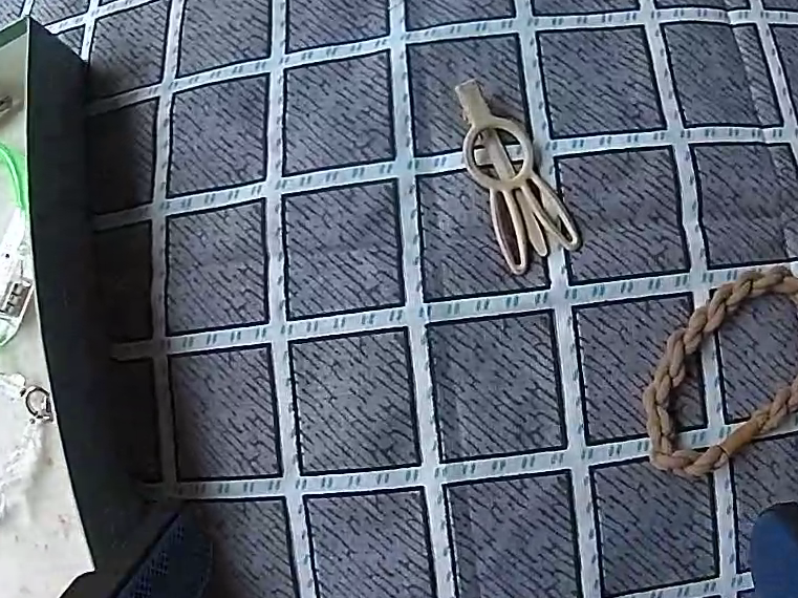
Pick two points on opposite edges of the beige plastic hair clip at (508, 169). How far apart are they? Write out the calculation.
Physical size ≈ 5.4 cm
Endpoints: (470, 80), (546, 257)
Size in pixels = √((546 - 470)² + (257 - 80)²) = 193 px
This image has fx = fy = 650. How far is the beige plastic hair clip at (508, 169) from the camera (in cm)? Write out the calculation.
Depth = focal length × physical size / size in pixels = 650 × 5.4 / 193 = 18.2 cm
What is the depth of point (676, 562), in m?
0.165
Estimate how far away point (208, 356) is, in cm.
17.7
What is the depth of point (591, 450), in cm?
17.0
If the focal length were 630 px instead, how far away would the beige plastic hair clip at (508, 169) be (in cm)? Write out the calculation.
Depth = focal length × physical size / size in pixels = 630 × 5.4 / 193 = 17.6 cm
